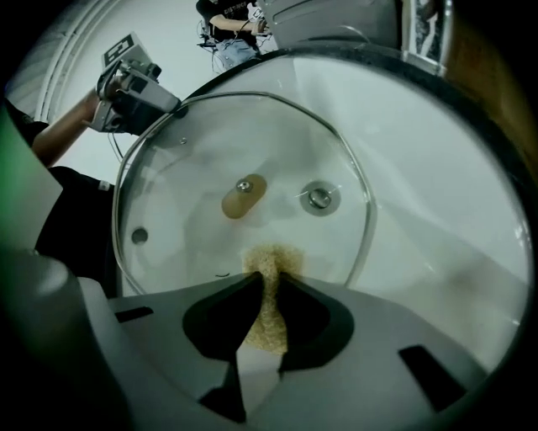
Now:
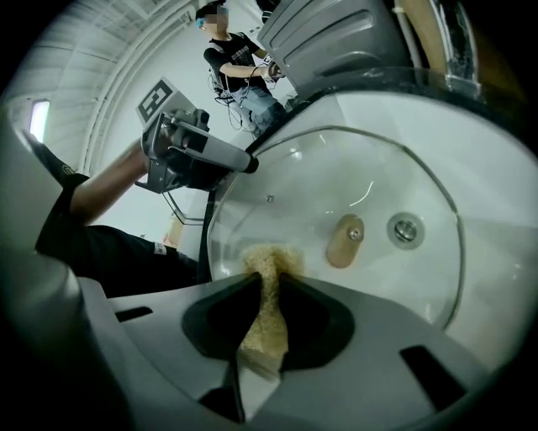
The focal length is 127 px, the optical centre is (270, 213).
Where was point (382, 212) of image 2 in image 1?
[295, 177]
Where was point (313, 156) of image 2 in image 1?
[247, 112]
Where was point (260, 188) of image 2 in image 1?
[190, 136]
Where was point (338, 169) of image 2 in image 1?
[267, 129]
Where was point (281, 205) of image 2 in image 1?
[204, 155]
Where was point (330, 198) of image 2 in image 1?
[250, 154]
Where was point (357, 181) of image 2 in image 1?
[282, 143]
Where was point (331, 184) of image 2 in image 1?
[256, 142]
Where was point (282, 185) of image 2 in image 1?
[210, 135]
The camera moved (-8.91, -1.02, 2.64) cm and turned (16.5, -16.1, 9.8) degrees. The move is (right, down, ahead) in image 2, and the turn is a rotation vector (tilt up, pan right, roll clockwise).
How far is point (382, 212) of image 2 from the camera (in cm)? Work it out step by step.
Same point in image 1: (295, 177)
Lens distortion: too large to triangulate
Estimated depth ≈ 16.5 cm
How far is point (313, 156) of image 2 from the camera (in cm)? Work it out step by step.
Same point in image 1: (247, 112)
Lens distortion: too large to triangulate
Estimated depth ≈ 23.0 cm
